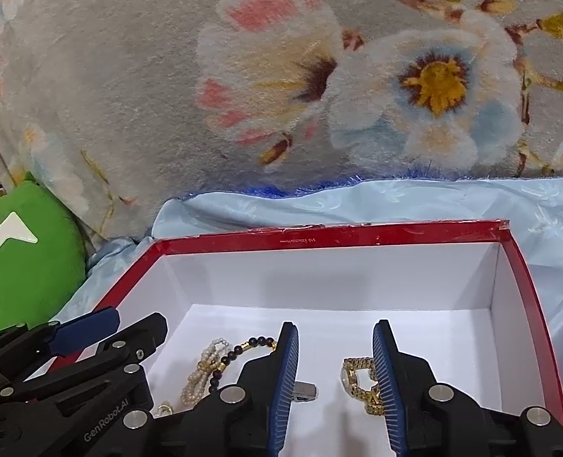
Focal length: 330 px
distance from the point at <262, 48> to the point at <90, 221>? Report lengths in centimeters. 43.2 centimeters.
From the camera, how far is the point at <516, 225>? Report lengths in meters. 0.238 meters.
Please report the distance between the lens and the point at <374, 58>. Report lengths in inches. 11.0 inches.
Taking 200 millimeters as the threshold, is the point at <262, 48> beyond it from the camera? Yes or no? Yes.
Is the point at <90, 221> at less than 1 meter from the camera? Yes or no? Yes.
